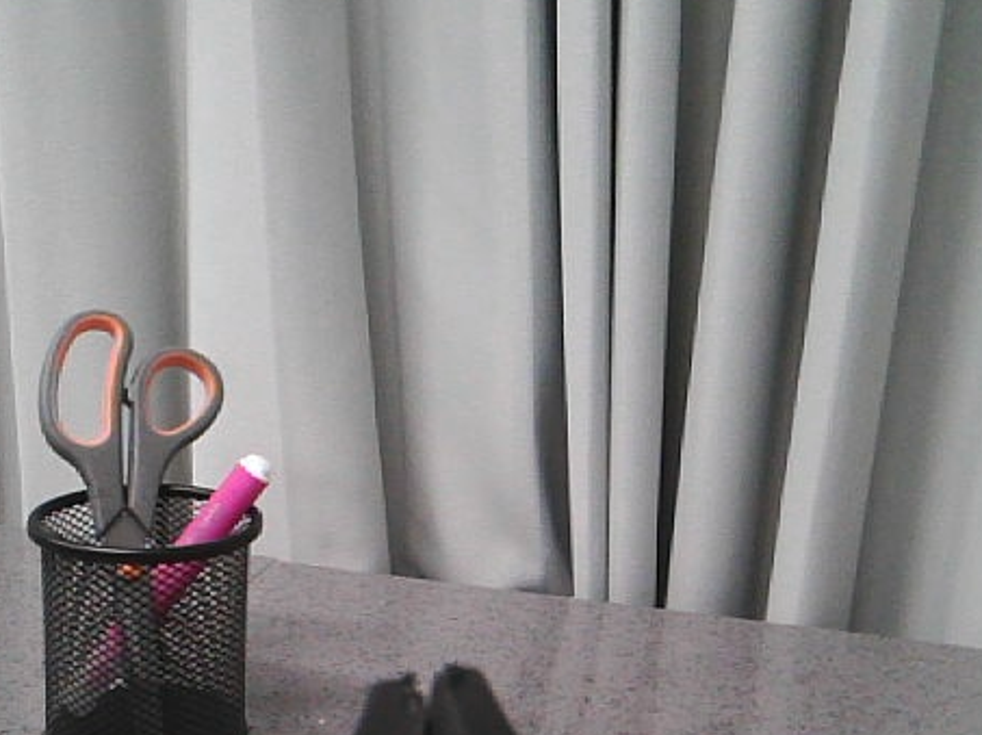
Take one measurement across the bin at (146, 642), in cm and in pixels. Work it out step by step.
Physical size ≈ 7.7 cm
Edges: (44, 643), (245, 631)
Size in the image = √((245 - 44)² + (643 - 631)²) = 201 px
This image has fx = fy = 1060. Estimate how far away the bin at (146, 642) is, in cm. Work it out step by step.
Distance from the camera = focal length · physical size / size in the image = 1060 · 7.7 / 201 = 40.6 cm
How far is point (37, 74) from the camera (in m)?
0.63
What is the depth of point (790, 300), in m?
0.62
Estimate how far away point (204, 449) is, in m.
0.68
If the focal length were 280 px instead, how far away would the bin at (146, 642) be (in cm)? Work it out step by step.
Distance from the camera = focal length · physical size / size in the image = 280 · 7.7 / 201 = 10.7 cm
